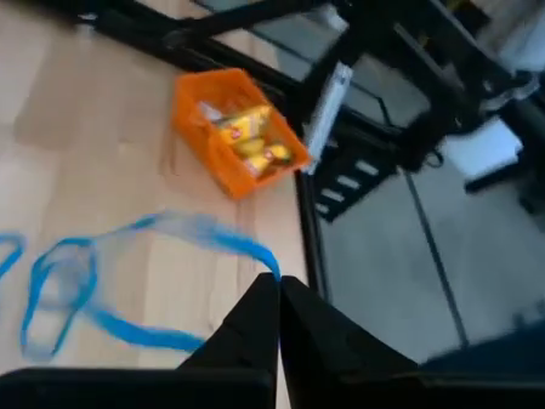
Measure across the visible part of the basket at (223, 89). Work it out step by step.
Real span ≈ 15.6 cm
Edges: (190, 74), (275, 181)
Span in pixels = sqrt((275 - 190)^2 + (181 - 74)^2) = 137 px
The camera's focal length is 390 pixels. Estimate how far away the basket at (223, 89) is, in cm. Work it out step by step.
Distance from the camera = focal length * real span / span in pixels = 390 * 15.6 / 137 = 44.4 cm
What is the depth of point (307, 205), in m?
0.52
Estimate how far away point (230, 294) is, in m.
0.39
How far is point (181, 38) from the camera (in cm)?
50.7
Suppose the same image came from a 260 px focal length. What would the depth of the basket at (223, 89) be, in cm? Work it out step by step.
Distance from the camera = focal length * real span / span in pixels = 260 * 15.6 / 137 = 29.6 cm
